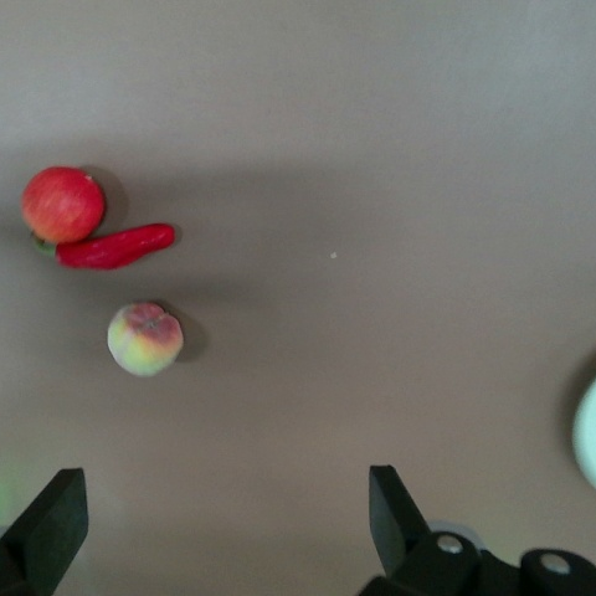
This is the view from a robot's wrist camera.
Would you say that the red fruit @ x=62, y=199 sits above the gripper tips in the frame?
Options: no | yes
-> yes
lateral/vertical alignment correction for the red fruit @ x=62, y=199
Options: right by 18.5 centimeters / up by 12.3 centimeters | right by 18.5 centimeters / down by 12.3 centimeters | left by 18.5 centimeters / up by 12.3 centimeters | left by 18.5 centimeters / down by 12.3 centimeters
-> left by 18.5 centimeters / up by 12.3 centimeters
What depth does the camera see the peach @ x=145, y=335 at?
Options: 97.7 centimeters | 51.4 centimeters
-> 51.4 centimeters
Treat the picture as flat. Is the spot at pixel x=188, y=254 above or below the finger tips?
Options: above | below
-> above
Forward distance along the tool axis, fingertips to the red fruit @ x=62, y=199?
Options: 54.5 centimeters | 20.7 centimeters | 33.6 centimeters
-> 33.6 centimeters
